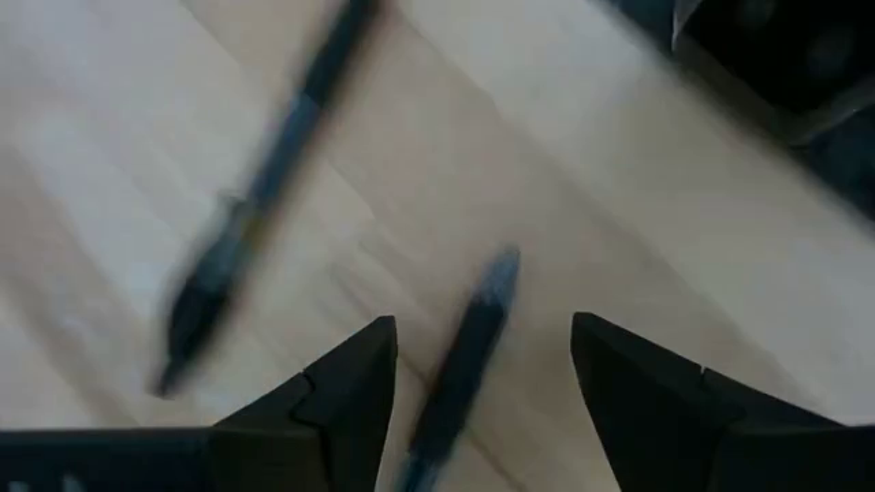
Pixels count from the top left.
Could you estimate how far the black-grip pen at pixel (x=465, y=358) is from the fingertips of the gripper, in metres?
0.009
